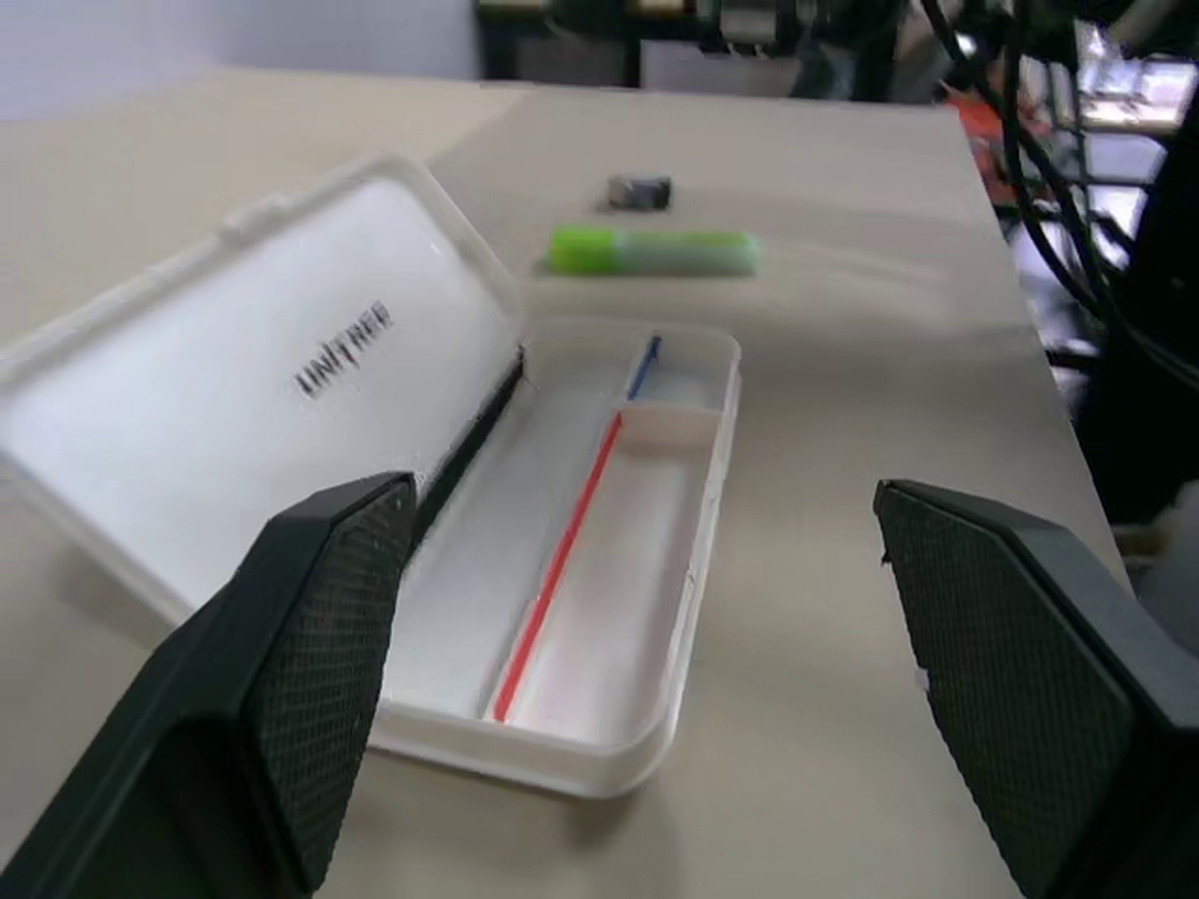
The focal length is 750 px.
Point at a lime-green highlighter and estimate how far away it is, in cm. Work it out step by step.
Position in the image: (652, 251)
Endpoints: (547, 250), (757, 250)
Apparent span = 757 − 547 = 210 px
True span ≈ 11.0 cm
Distance from the camera = focal length × true span ÷ apparent span = 750 × 11.0 ÷ 210 = 39.3 cm
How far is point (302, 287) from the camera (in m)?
0.224
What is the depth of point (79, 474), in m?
0.160
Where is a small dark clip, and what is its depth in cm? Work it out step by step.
Position in the image: (639, 191)
Endpoints: (607, 194), (669, 194)
Apparent span = 669 − 607 = 62 px
True span ≈ 4.1 cm
Distance from the camera = focal length × true span ÷ apparent span = 750 × 4.1 ÷ 62 = 49.6 cm
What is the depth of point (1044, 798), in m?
0.065
